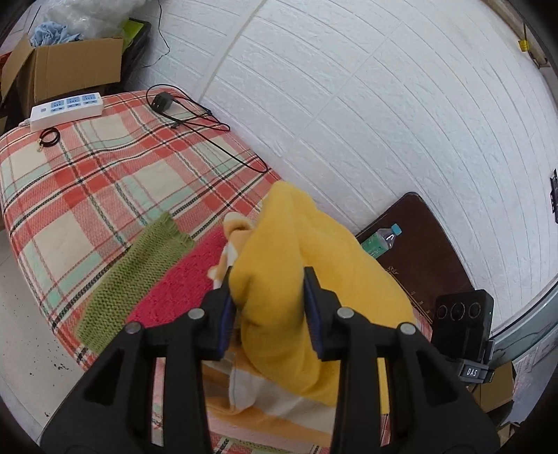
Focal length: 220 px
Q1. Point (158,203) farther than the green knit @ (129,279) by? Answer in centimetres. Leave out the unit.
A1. 10.4

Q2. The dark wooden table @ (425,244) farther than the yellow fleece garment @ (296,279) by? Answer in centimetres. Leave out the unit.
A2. 40.9

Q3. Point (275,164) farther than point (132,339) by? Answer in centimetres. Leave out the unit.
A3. 55.1

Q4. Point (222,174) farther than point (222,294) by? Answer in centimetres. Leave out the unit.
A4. 35.0

